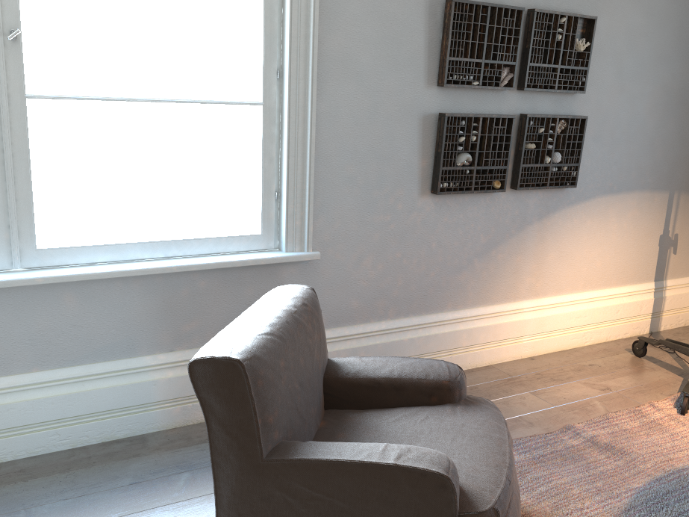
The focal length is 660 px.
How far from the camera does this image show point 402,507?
69.9 inches

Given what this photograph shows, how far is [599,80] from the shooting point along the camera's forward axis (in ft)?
12.8

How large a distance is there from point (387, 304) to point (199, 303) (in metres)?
1.03

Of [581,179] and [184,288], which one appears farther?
[581,179]

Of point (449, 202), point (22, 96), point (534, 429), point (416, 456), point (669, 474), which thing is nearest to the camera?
point (416, 456)

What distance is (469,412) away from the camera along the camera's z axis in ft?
7.55

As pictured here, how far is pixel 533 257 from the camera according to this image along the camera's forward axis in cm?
396

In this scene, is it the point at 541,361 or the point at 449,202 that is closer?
the point at 449,202

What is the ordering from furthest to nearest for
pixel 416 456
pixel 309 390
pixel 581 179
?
pixel 581 179 → pixel 309 390 → pixel 416 456

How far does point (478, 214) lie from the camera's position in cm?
368

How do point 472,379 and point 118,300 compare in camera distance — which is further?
point 472,379

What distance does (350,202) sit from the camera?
10.7ft

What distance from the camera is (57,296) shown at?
268cm

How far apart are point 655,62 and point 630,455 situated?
8.14 feet

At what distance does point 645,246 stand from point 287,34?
288 cm

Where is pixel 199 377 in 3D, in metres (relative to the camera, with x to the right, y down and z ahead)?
(-0.40, 0.33, 1.83)

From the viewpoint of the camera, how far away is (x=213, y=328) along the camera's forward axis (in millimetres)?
3048

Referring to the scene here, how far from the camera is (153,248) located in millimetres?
2869

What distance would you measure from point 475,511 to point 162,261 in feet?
5.60

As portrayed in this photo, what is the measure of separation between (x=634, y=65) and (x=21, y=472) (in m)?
3.90

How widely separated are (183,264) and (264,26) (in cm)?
110

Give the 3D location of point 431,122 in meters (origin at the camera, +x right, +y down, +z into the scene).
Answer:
(0.44, -0.70, 3.39)

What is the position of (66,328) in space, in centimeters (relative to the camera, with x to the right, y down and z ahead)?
(-116, 29, 272)
